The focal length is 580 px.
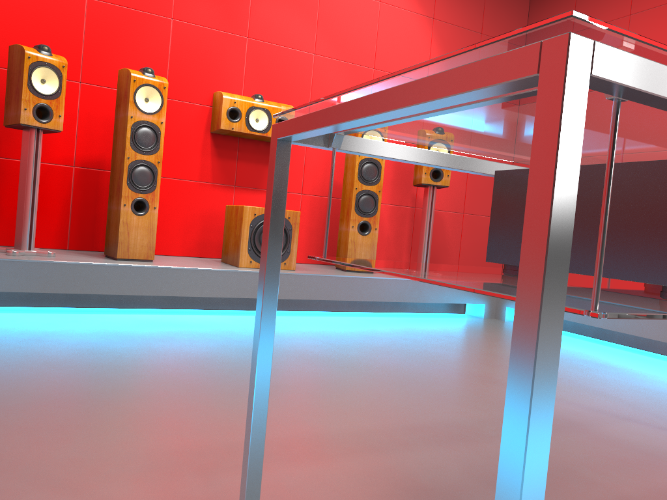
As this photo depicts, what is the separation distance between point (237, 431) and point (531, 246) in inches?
46.6

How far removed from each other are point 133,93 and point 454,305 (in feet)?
8.26

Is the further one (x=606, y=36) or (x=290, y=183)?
(x=290, y=183)

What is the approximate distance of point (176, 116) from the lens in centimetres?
370

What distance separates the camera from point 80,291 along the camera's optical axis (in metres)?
2.78

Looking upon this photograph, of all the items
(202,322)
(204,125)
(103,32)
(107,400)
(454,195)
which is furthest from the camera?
(454,195)

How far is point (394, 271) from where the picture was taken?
2.36 feet

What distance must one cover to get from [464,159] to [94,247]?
3031 mm

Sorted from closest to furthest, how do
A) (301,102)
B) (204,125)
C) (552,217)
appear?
(552,217), (204,125), (301,102)

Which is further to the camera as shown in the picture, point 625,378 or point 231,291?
point 231,291

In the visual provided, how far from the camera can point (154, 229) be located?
10.4 feet

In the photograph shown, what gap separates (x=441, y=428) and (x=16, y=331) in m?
1.72

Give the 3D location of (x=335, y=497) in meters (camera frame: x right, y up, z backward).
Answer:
(0.00, -0.49, -1.13)

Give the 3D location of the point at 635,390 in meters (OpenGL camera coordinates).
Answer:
(1.18, -0.55, -2.27)

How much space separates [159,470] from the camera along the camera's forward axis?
1.18 meters

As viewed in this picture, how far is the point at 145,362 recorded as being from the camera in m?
2.02

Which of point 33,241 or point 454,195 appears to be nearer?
point 33,241

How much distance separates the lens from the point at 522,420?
41 cm

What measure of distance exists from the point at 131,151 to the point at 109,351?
1.32 meters

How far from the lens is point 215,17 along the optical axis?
3.77 m

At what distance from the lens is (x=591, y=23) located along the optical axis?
40cm

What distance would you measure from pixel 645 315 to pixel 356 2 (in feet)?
13.8

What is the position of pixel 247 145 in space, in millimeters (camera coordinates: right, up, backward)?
(-588, 712, -3936)
